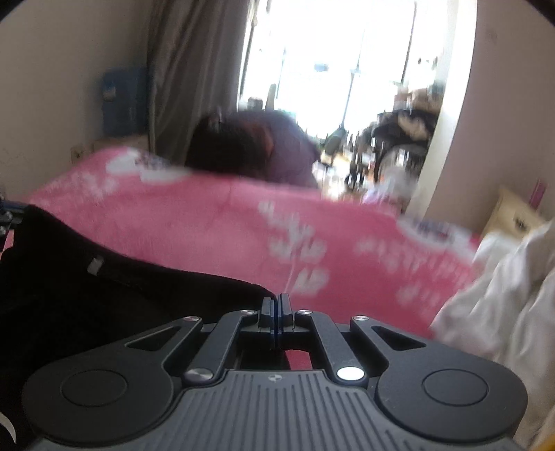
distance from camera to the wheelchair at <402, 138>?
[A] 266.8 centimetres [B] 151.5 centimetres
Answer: [B] 151.5 centimetres
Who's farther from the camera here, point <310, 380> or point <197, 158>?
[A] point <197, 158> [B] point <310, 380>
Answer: [A] point <197, 158>
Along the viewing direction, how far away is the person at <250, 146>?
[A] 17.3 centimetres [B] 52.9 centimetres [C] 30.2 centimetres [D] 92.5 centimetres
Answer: [B] 52.9 centimetres
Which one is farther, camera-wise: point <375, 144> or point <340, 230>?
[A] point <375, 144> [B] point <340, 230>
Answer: [A] point <375, 144>
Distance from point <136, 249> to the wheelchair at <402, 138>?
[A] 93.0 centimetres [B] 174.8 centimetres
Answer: [B] 174.8 centimetres
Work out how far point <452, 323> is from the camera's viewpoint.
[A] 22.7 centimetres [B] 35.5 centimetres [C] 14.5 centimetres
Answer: [A] 22.7 centimetres
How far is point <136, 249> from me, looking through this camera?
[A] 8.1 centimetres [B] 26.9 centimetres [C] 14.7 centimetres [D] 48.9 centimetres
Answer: [B] 26.9 centimetres
